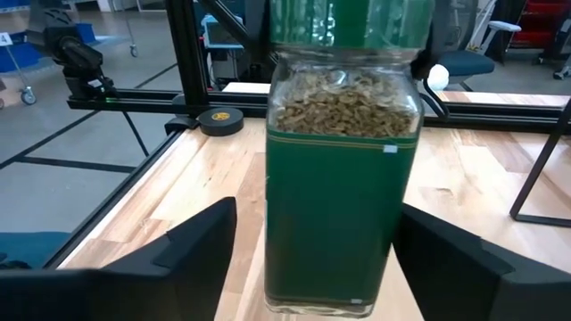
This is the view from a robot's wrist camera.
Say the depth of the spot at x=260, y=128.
It's roughly 50.8 cm from the lens.

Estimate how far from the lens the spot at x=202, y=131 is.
The depth is 49.6 cm.

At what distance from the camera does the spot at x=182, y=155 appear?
44.0 cm or so.

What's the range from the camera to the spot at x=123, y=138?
I'd estimate 227.2 cm.

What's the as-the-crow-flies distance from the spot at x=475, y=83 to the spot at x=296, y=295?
Approximately 364.1 cm.

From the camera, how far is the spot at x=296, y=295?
Roughly 10.0 cm from the viewpoint.

